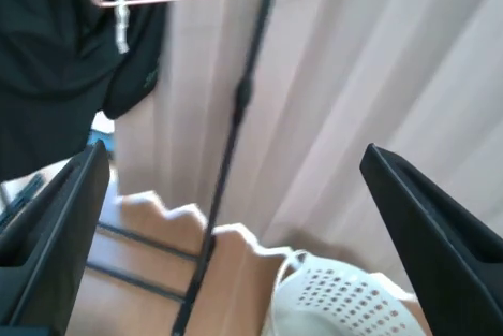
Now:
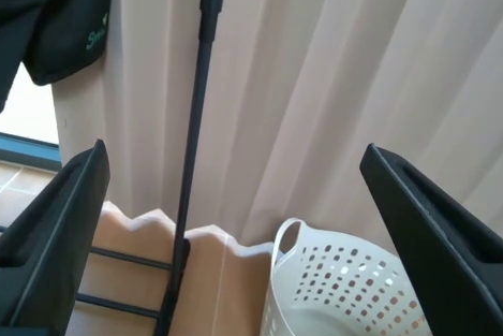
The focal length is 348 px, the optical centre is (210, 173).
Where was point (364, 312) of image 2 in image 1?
[355, 324]
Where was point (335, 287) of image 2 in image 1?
[333, 299]
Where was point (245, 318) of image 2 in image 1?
[254, 310]
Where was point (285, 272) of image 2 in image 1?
[290, 286]
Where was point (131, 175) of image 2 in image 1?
[171, 179]
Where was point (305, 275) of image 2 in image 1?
[308, 287]
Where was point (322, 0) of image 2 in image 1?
[350, 72]
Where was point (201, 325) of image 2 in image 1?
[217, 312]
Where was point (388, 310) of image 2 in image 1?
[375, 329]
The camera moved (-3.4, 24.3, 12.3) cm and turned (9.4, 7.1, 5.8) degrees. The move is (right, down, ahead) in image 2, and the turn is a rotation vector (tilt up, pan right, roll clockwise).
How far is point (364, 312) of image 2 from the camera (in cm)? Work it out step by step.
Match in image 1: (355, 324)
Lens distortion: small
With the camera's turn undone = (355, 324) rotated by (-9.4, -7.1, -5.8) degrees = (334, 374)
Disparity in y = 374 - 312 = 62 px
Pixels from centre = 374 - 173 = 201 px
Depth = (focal length * move down - pixels from centre * move ahead) / disparity = (348 * 24.3 - 201 * 12.3) / 62 = (8456.4 - 2472.3) / 62 = 5984.1 / 62 = 96.5 cm
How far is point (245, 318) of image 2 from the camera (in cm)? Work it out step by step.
Match in image 1: (254, 310)
Lens distortion: small
With the camera's turn undone = (254, 310) rotated by (-9.4, -7.1, -5.8) degrees = (230, 376)
Disparity in y = 376 - 318 = 58 px
Pixels from centre = 376 - 173 = 203 px
Depth = (focal length * move down - pixels from centre * move ahead) / disparity = (348 * 24.3 - 203 * 12.3) / 58 = (8456.4 - 2496.9) / 58 = 5959.5 / 58 = 102.8 cm
